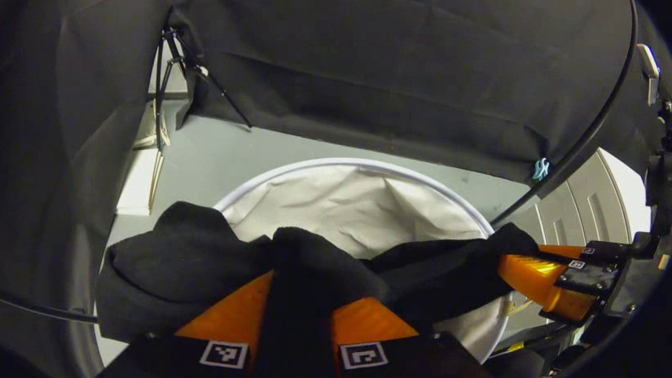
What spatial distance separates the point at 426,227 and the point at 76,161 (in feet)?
2.806

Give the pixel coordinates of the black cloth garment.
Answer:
[171,263]

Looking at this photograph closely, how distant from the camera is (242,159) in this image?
2.902 ft

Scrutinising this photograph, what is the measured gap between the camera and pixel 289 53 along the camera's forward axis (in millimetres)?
703

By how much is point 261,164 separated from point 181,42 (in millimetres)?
574

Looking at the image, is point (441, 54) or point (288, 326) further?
point (441, 54)

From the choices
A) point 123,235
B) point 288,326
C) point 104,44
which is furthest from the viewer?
point 123,235

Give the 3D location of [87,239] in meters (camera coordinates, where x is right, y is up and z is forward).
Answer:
(-0.714, -0.207, 0.493)

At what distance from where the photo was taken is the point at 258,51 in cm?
69.7

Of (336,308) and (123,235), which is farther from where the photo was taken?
(123,235)

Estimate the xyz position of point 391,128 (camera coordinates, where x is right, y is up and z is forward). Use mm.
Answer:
(211, 250, 930)

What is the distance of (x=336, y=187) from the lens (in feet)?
1.290

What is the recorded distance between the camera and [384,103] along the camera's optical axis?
83.8 cm

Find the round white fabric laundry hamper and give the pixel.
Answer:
(366, 210)

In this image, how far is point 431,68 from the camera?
2.187ft

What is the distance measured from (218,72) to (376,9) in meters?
0.600

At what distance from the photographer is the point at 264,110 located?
0.946 m

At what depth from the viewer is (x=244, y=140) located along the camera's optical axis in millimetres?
932

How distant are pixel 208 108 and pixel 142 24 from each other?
501 millimetres
